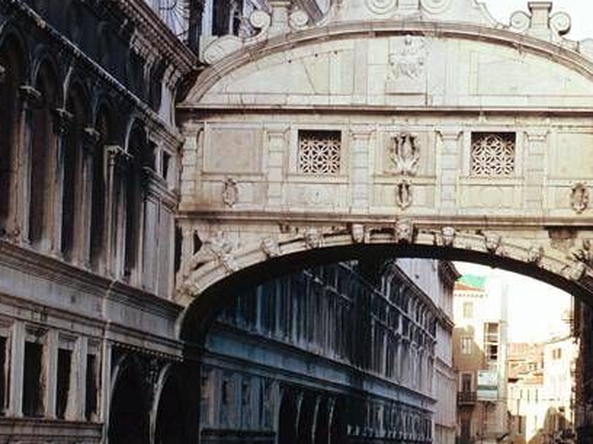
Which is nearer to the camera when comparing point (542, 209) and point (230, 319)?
point (542, 209)

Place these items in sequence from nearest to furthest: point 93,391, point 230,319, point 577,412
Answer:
1. point 93,391
2. point 230,319
3. point 577,412

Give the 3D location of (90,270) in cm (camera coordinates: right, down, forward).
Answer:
(-233, 55, 1944)

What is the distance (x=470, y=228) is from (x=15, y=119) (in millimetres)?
7114

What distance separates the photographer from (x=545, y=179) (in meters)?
22.0

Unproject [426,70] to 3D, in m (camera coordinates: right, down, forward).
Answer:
(1.69, -1.98, 22.22)

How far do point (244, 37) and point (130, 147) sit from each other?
2.77m

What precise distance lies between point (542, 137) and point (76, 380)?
7.06 meters

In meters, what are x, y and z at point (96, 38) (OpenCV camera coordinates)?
(-2.27, -2.09, 19.60)

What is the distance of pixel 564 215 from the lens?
863 inches

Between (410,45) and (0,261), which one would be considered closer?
(0,261)

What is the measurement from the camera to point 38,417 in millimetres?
17670

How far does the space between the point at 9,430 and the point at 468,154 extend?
7.94 meters

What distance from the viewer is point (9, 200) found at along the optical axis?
1704cm

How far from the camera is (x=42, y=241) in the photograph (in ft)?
59.1

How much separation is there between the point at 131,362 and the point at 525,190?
552 cm

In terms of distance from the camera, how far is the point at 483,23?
2214cm

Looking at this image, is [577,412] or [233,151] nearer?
[233,151]

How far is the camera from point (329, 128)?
22351 millimetres

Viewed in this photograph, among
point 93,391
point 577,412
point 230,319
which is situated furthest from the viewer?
point 577,412

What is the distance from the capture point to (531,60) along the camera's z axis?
22.1 metres

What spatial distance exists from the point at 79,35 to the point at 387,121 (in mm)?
4910

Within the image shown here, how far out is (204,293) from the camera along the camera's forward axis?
74.3 ft
